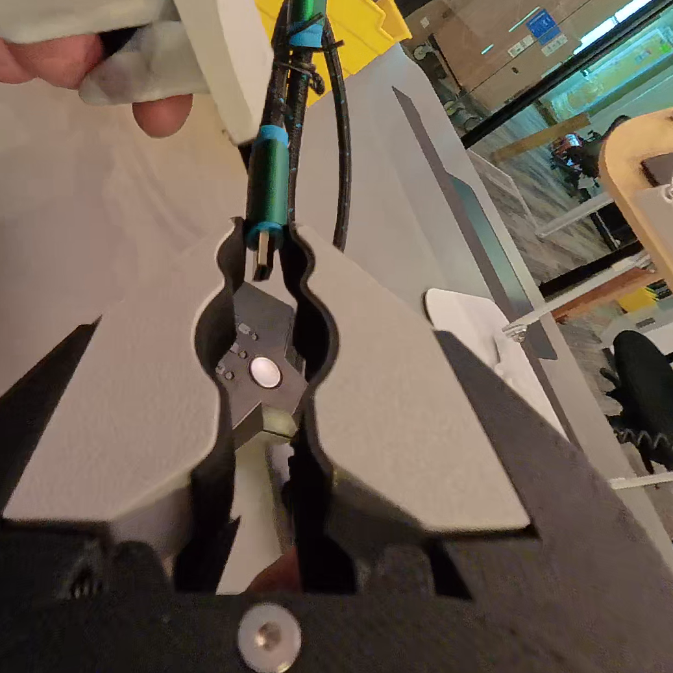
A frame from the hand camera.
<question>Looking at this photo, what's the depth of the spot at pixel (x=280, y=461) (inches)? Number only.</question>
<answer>9.8</answer>
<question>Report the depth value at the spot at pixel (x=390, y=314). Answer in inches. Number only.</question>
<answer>4.0</answer>
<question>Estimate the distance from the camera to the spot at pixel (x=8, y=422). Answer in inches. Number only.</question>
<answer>2.8</answer>
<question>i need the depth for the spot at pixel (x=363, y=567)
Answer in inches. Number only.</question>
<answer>3.1</answer>
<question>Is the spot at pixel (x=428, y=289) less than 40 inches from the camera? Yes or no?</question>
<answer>yes</answer>
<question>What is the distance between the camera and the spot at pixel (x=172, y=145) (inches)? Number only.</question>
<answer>11.1</answer>
